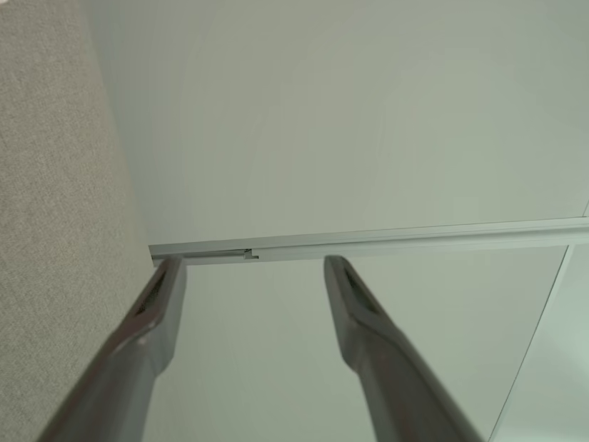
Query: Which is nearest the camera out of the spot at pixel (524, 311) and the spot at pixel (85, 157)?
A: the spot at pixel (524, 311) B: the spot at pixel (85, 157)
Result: B
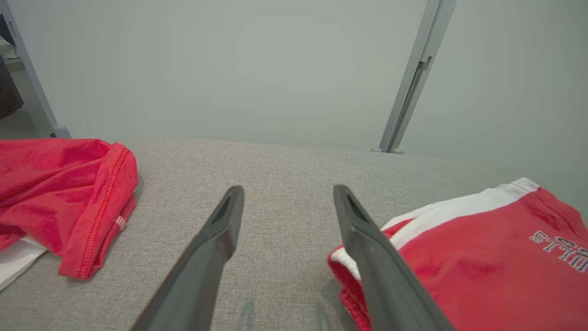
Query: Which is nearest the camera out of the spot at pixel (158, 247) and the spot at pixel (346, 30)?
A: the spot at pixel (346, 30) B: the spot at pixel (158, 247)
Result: B
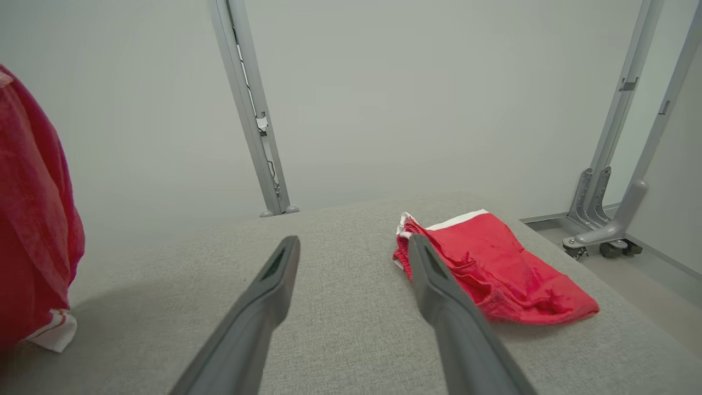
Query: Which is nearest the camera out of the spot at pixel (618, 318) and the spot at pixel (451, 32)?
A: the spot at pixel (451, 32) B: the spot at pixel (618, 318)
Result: B
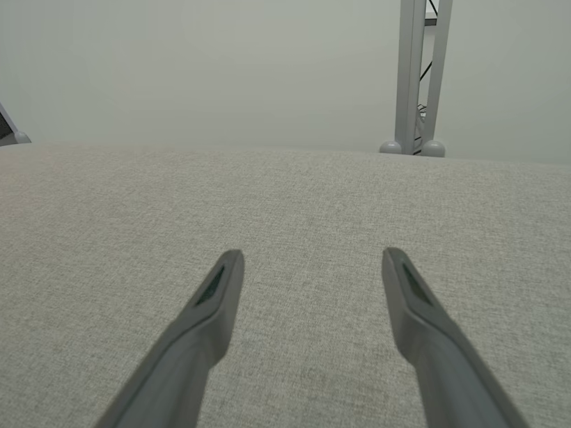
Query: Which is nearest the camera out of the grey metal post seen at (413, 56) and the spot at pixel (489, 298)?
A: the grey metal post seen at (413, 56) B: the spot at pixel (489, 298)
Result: B
